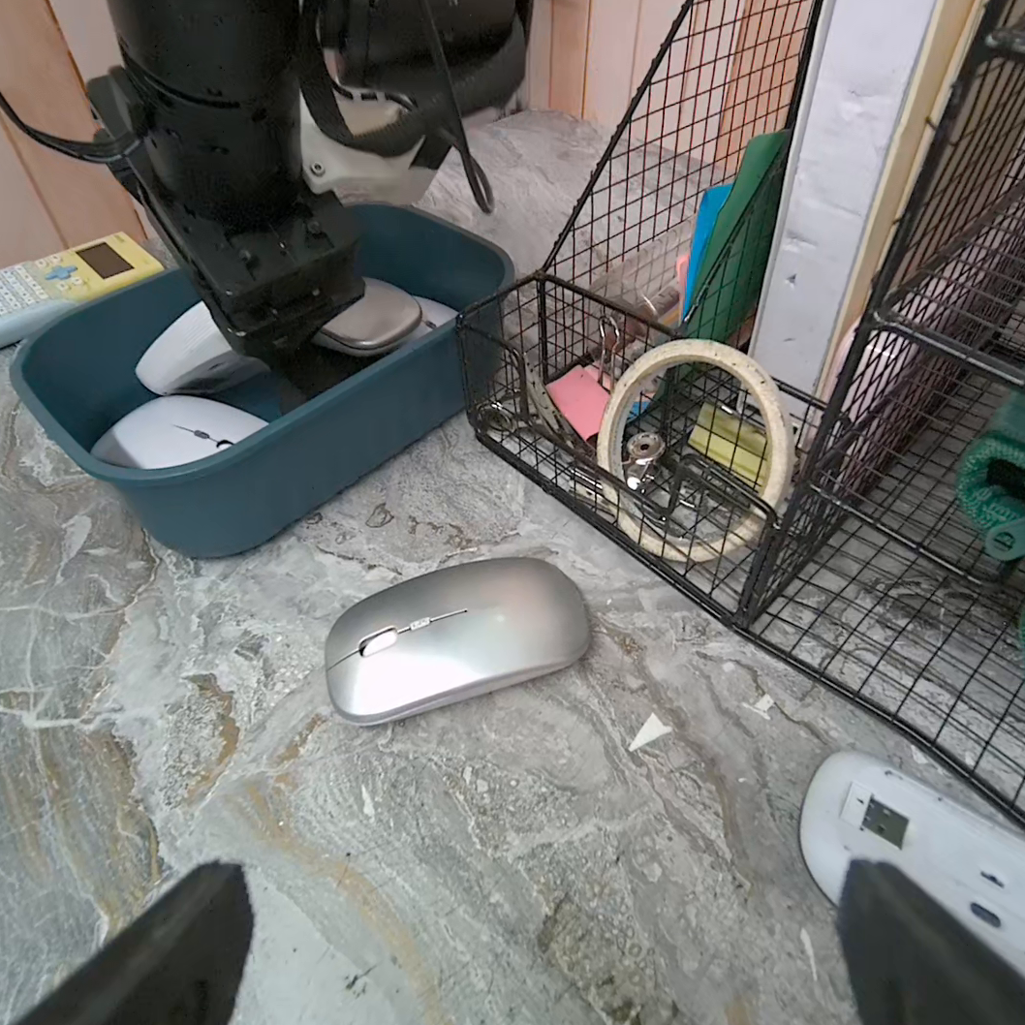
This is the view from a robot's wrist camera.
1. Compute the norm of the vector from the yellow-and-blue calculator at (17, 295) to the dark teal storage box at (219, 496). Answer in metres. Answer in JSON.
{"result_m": 0.315}
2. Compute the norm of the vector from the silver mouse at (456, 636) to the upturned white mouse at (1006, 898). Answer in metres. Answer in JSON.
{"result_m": 0.202}
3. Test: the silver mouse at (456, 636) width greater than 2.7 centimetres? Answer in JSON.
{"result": true}
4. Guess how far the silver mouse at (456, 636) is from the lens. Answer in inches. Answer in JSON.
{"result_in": 10.4}
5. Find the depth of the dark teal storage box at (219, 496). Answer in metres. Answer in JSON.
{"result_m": 0.291}
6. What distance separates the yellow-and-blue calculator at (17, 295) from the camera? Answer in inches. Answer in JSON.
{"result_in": 18.0}
